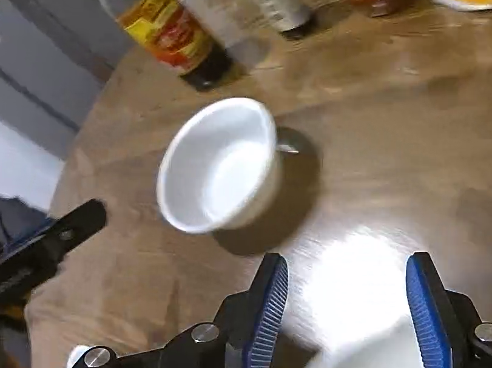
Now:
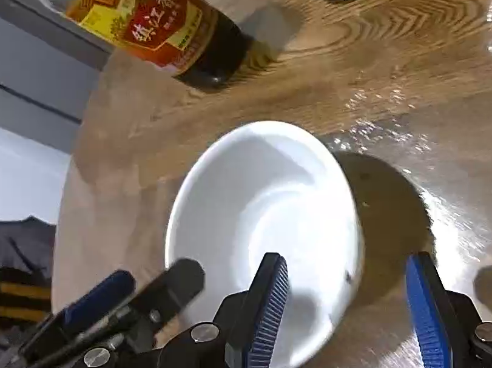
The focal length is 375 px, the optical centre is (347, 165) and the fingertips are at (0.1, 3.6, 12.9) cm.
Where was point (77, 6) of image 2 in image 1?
[127, 17]
